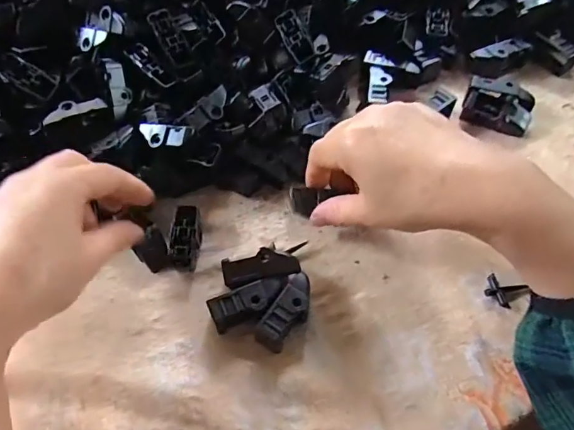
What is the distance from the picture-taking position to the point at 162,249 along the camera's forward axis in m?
0.30

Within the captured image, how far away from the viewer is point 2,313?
0.18m

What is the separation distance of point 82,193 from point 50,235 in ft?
0.10

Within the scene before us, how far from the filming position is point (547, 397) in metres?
0.26

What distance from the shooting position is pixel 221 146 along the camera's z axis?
12.53 inches

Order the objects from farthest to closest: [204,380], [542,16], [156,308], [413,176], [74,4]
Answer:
[542,16], [74,4], [156,308], [204,380], [413,176]

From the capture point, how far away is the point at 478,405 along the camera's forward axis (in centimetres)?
26.1

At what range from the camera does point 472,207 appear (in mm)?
223

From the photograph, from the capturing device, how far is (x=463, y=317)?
0.29 m

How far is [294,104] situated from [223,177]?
3.32 inches

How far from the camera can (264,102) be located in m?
0.34

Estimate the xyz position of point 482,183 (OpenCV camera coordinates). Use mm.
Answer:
(94, -15, 224)

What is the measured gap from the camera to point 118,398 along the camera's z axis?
0.868 feet

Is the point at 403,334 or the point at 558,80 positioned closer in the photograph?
the point at 403,334

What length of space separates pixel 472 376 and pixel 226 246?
17.3 cm

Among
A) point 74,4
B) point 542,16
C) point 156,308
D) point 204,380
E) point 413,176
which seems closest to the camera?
point 413,176

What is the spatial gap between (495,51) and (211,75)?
23.9cm

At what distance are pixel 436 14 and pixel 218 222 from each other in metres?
0.26

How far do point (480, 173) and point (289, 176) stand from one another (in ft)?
0.47

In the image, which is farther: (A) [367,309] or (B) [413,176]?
(A) [367,309]

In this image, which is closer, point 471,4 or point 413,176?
point 413,176

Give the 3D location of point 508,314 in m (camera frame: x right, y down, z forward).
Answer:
(0.136, 0.061, 0.286)

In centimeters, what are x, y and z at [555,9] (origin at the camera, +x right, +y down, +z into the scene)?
(22.1, -17.0, 38.7)
